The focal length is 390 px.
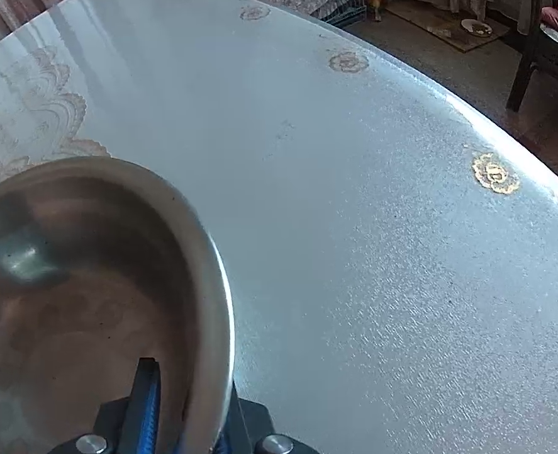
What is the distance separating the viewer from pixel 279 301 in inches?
6.09

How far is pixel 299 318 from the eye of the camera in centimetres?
14.9

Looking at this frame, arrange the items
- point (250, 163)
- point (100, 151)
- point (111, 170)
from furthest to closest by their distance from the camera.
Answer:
point (100, 151) > point (250, 163) > point (111, 170)

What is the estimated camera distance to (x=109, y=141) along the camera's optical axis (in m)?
0.238

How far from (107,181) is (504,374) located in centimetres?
17.3

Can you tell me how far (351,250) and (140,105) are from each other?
0.186 m

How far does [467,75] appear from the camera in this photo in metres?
1.461

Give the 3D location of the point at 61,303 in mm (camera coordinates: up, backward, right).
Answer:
(-34, -155, -99)

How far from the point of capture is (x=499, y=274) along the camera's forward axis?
0.487 feet

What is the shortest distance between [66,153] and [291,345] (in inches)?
8.21

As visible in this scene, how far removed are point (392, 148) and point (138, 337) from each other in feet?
0.503

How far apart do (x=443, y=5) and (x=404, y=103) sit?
83.02 inches

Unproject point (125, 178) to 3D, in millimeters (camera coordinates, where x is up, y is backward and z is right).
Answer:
(19, -138, -57)

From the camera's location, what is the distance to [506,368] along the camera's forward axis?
0.126 m

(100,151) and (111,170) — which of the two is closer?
(111,170)

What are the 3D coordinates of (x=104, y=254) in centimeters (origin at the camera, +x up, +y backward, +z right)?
(-1.1, -15.4, -7.4)

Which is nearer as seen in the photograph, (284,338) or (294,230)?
(284,338)

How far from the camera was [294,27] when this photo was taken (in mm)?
289

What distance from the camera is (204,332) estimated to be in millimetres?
103

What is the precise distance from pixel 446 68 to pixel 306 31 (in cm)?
152.6

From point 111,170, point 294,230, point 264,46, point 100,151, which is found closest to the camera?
point 111,170

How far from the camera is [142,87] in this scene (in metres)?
0.273

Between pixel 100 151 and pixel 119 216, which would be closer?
pixel 119 216
